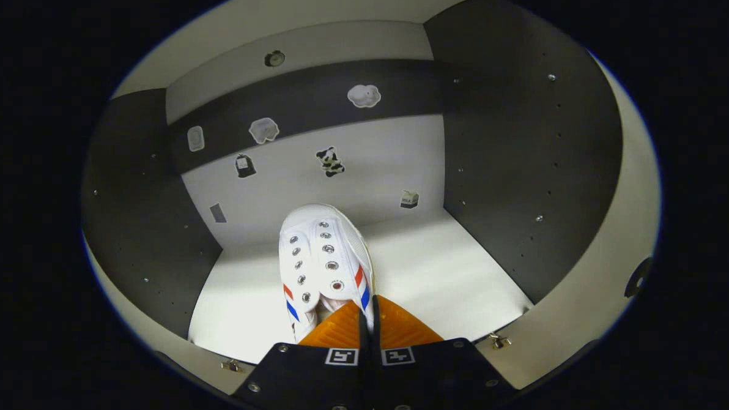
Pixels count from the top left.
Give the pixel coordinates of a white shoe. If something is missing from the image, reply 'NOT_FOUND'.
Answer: (323, 265)
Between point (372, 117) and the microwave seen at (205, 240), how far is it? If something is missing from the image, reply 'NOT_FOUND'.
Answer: NOT_FOUND
